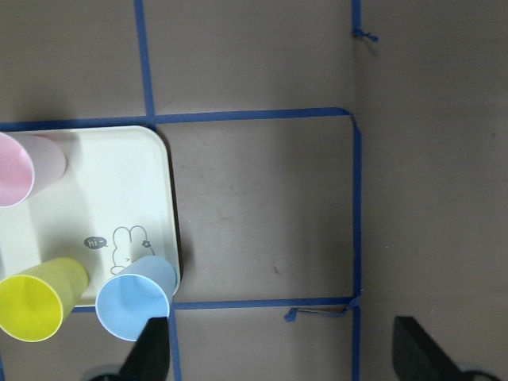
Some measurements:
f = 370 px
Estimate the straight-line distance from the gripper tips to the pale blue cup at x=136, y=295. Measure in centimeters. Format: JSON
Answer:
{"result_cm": 34.3}
